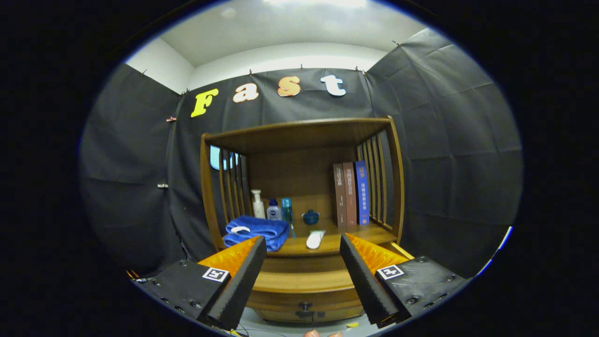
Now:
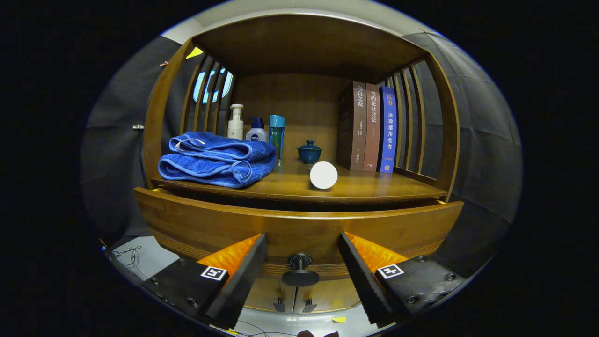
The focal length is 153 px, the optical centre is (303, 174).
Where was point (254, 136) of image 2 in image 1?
[273, 212]
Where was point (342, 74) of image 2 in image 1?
[327, 147]
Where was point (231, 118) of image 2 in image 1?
[254, 200]
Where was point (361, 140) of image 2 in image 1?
[343, 208]
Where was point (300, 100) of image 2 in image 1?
[299, 175]
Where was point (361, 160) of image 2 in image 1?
[345, 220]
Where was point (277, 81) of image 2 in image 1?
[279, 160]
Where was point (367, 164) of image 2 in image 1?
[349, 222]
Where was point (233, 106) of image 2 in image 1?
[254, 192]
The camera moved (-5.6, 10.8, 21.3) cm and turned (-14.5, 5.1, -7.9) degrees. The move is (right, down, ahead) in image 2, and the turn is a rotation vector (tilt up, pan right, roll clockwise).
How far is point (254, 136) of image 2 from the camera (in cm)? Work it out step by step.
Match in image 1: (273, 212)
Lens distortion: too large to triangulate
Depth ≈ 38.1 cm
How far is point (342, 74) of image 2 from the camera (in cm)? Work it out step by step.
Match in image 1: (327, 147)
Lens distortion: too large to triangulate
Depth ≈ 41.2 cm
